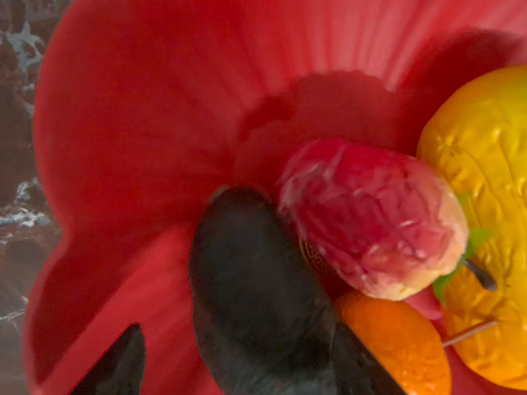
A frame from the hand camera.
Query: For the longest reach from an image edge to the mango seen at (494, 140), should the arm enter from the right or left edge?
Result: left
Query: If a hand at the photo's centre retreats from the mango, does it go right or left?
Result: left
